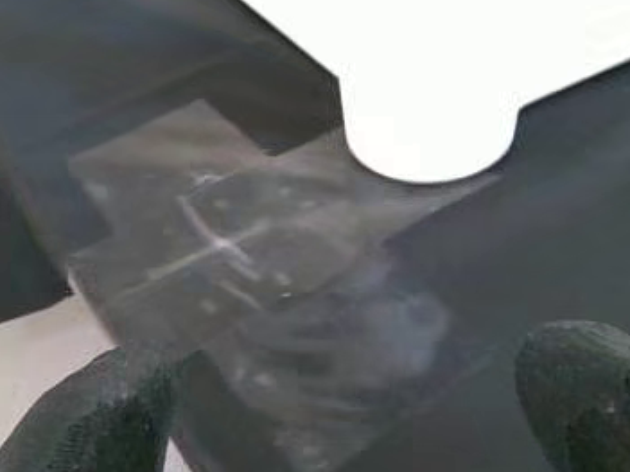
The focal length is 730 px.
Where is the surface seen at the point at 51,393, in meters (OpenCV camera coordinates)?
(-0.030, 0.018, 0.082)

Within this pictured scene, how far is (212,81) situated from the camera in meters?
0.314

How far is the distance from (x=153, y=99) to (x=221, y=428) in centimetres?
16.3

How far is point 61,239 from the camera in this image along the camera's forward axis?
10.08 inches

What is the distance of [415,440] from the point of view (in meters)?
0.187

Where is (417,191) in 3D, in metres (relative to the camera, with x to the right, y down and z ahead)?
(0.035, -0.015, 0.252)

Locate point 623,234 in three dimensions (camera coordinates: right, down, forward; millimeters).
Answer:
(96, 0, 228)

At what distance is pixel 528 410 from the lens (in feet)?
0.328

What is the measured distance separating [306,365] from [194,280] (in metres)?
0.050

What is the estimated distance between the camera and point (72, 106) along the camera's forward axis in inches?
12.35

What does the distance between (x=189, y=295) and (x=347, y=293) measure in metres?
0.050

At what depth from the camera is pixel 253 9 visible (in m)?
0.345

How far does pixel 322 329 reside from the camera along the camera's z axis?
21.5 centimetres

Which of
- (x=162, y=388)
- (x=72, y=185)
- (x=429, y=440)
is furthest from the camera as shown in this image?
(x=72, y=185)

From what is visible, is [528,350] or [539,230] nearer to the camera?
[528,350]

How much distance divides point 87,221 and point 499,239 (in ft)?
0.468

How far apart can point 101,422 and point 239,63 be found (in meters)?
0.261

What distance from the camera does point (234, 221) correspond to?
0.252m

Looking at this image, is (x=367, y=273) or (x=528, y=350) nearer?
(x=528, y=350)

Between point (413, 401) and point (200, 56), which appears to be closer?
point (413, 401)

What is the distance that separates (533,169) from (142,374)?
192mm

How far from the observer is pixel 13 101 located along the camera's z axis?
1.056ft

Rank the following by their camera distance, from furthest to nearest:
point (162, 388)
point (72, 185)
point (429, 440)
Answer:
point (72, 185) → point (429, 440) → point (162, 388)
